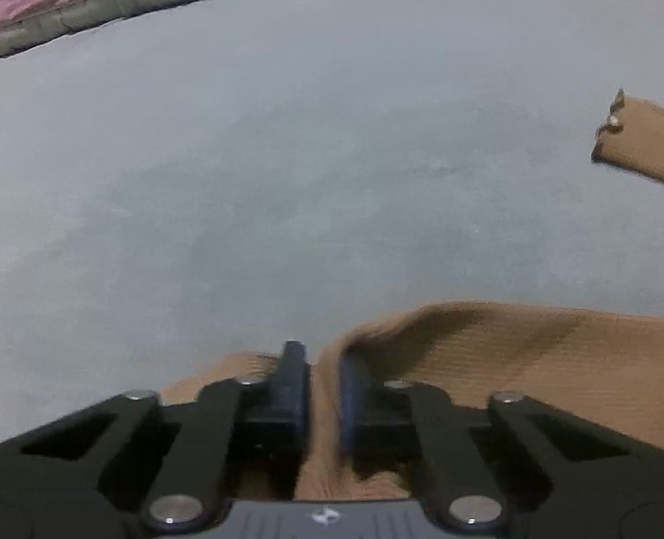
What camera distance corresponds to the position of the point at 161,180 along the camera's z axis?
0.293 m

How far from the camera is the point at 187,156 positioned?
312 millimetres

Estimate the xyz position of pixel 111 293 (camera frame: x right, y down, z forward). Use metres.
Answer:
(-0.102, 0.012, 0.220)

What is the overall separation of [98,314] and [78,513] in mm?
169

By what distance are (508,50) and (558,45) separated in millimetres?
56

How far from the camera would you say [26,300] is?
0.222 m

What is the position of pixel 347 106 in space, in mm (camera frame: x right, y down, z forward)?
(11, -112, 337)

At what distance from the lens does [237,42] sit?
51.0 cm

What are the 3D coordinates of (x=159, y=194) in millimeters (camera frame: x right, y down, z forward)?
(-100, -43, 280)

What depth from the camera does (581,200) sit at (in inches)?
8.98

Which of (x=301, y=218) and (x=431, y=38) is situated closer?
(x=301, y=218)

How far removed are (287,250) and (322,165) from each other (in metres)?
0.074

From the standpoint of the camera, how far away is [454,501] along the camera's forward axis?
0.205ft

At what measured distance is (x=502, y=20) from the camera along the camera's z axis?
1.571ft

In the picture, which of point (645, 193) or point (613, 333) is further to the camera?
point (645, 193)

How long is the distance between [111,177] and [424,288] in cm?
22.0

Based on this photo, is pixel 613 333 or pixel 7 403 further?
pixel 7 403

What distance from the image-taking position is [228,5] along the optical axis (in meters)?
0.688

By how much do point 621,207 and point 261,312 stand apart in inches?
6.97

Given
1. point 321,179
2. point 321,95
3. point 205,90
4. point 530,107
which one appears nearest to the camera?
point 321,179

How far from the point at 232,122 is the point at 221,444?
0.299m

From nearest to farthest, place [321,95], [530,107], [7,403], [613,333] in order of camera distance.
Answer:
[613,333]
[7,403]
[530,107]
[321,95]

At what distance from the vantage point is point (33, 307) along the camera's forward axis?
0.218 metres
